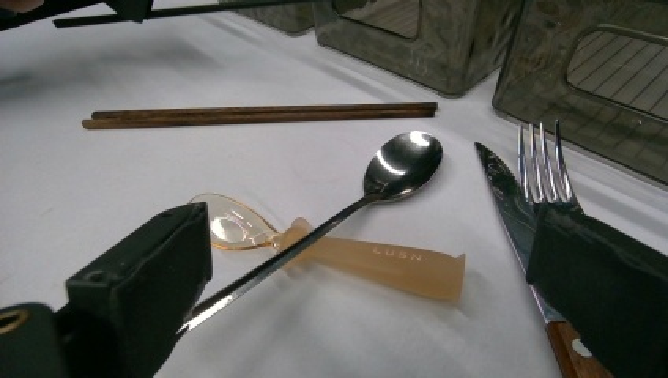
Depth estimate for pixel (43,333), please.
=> 47 millimetres or so.
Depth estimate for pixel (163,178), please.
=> 206 millimetres or so.
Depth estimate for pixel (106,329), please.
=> 53 millimetres or so.
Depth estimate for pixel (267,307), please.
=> 143 millimetres or so.
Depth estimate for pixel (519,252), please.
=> 146 millimetres or so.
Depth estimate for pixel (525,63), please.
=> 182 millimetres or so.
